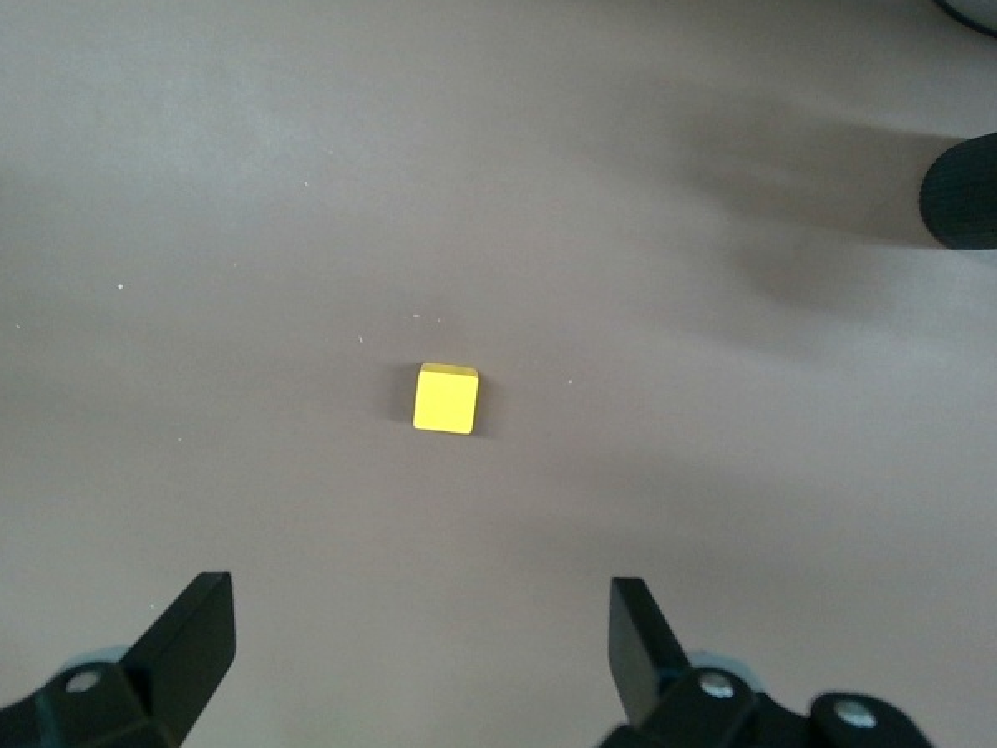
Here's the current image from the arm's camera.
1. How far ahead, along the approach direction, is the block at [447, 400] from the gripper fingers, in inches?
14.5 in.
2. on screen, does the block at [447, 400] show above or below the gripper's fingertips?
Above.
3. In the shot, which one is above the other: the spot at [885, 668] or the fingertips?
The fingertips.
